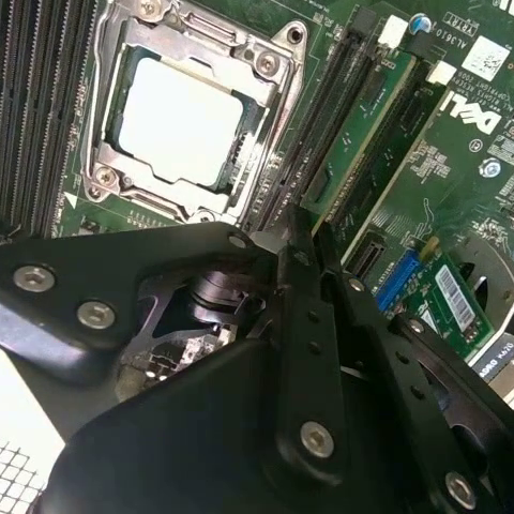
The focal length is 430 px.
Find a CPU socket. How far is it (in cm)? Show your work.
Location: (199, 96)
Edge pixels: (99, 98), (282, 128)
Apparent span = √((282 − 99)² + (128 − 98)²) = 185 px
True span ≈ 7.4 cm
Distance = focal length × true span ÷ apparent span = 430 × 7.4 ÷ 185 = 17.2 cm
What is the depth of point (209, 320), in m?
0.111
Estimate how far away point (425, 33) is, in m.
0.137
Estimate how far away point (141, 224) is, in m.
0.199
